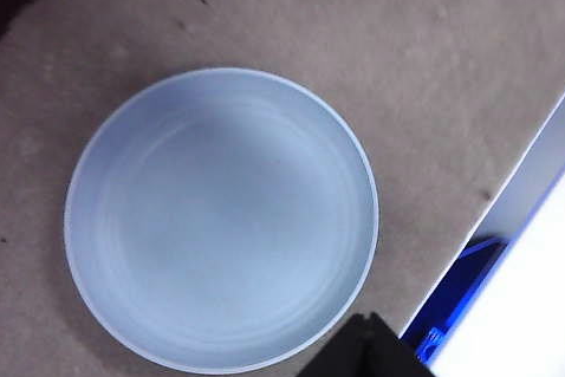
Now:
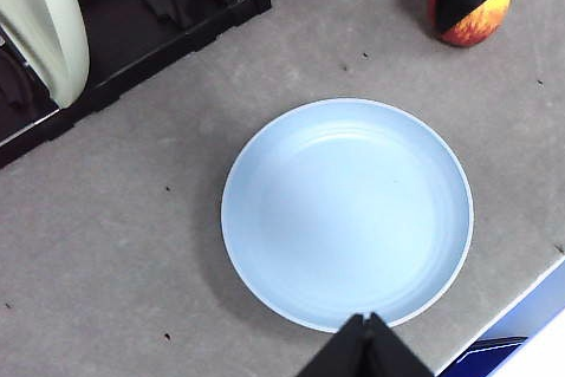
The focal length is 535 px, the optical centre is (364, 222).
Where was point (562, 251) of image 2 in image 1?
[488, 196]
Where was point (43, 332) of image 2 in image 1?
out of view
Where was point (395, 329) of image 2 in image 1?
[316, 338]
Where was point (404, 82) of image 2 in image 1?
[261, 26]
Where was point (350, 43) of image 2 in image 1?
out of view
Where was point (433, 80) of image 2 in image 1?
[295, 16]
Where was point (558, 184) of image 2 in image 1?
[471, 115]
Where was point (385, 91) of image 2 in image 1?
[240, 45]
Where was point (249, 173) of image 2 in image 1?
[93, 199]
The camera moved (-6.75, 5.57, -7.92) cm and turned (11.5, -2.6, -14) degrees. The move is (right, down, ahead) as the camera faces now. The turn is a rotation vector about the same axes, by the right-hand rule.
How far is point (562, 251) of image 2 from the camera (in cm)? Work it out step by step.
Same point in image 1: (488, 196)
Lens distortion: small
Without the rotation = (488, 196) rotated by (-11.5, 2.6, 14) degrees = (505, 338)
Parallax in y = 338 - 251 = 87 px
Pixels from centre = 338 - 222 = 116 px
Depth = (focal length * move down - pixels from centre * move ahead) / parallax = (535 * 5.57 - 116 * (-7.92)) / 87 = (2979.95 - (-918.72)) / 87 = 3898.67 / 87 = 44.8 cm
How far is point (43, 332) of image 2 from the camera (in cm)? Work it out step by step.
Same point in image 1: out of view, so can't triangulate
Depth by eye ~ 40.4 cm
